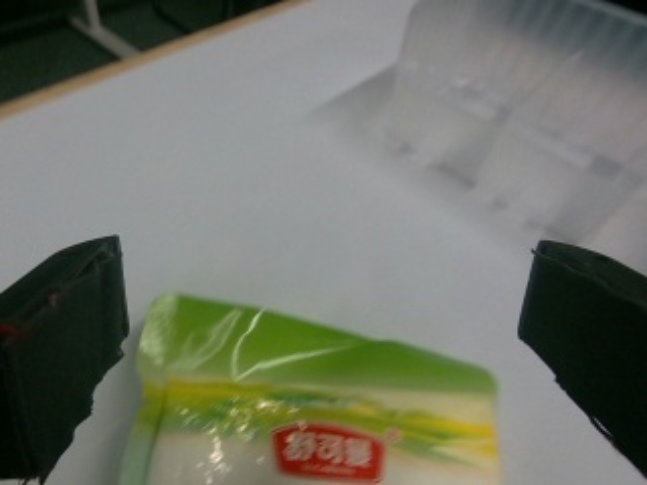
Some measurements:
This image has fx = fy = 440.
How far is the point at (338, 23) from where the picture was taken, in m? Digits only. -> 0.456
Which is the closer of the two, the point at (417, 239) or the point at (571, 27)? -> point at (417, 239)
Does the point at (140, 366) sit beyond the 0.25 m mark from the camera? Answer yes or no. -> no
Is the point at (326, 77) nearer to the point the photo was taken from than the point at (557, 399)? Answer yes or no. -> no
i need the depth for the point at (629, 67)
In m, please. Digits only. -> 0.329
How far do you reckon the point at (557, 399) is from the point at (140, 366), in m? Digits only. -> 0.192
